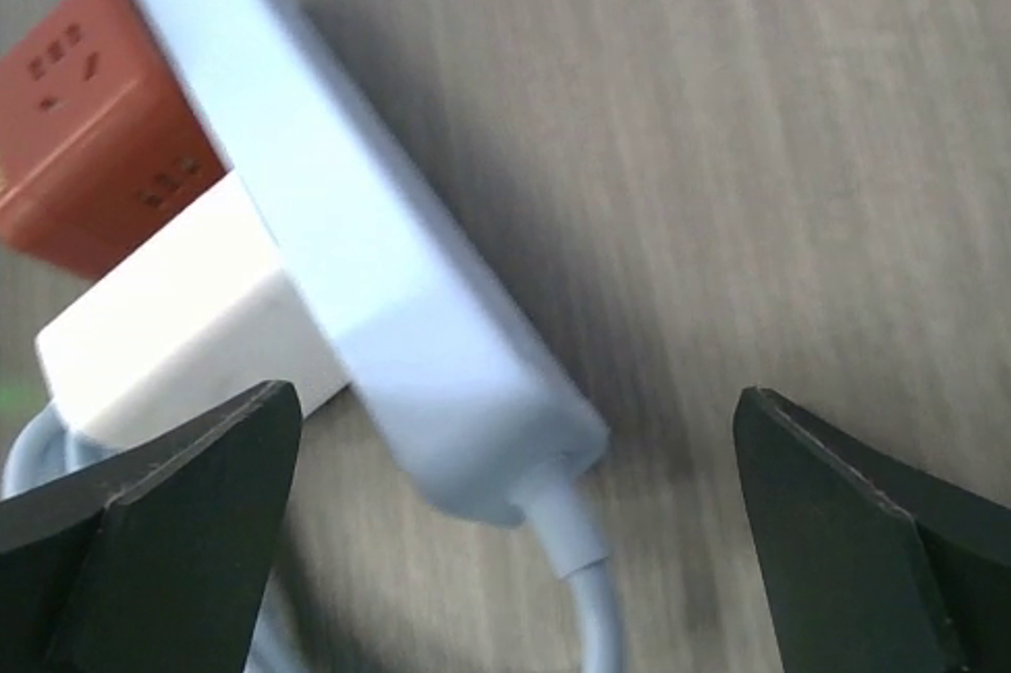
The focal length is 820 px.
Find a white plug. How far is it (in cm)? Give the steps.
Location: (200, 316)
Endpoints: (57, 406), (290, 282)
Span in pixels = sqrt((290 - 57)^2 + (406 - 282)^2) = 264 px
True span ≈ 5.5 cm
Distance = focal length * true span / span in pixels = 820 * 5.5 / 264 = 17.1 cm
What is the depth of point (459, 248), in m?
0.161
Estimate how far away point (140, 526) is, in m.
0.089
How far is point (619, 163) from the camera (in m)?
0.175
